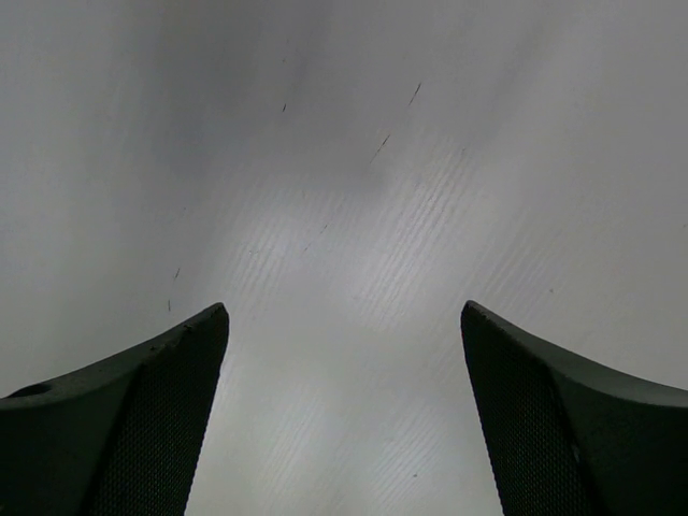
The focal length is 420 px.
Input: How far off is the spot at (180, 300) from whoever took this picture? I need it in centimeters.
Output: 21.5cm
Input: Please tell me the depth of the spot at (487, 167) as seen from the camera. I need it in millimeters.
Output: 194mm
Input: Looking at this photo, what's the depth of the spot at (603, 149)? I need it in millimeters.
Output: 194mm
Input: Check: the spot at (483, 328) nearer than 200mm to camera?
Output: yep
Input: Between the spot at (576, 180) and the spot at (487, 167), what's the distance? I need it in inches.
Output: 1.8in
